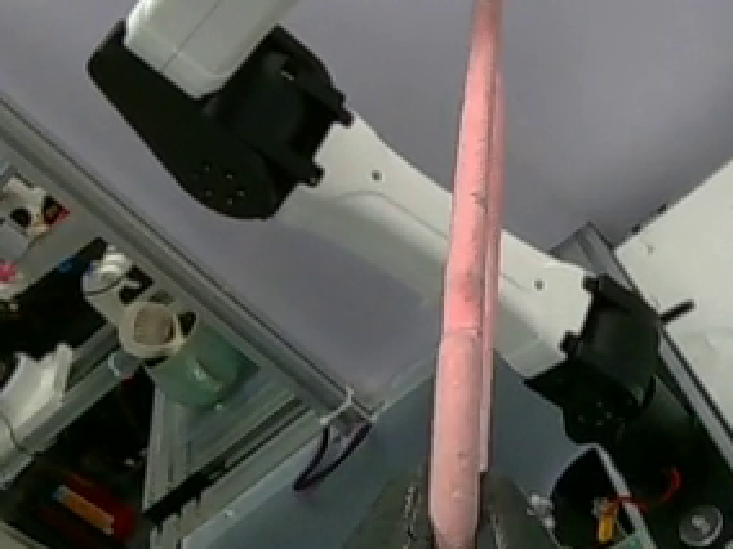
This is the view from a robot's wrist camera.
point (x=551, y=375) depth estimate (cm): 64
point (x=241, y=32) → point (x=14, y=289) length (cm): 111
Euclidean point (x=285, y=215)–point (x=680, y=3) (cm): 44
